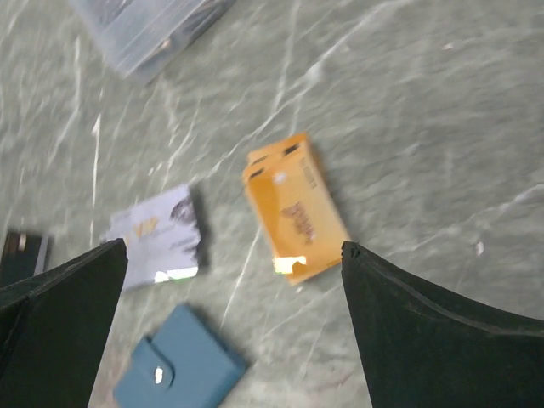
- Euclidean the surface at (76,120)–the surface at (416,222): 357 mm
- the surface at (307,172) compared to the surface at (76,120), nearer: the surface at (307,172)
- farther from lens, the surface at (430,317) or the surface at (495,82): the surface at (495,82)
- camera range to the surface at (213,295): 311 mm
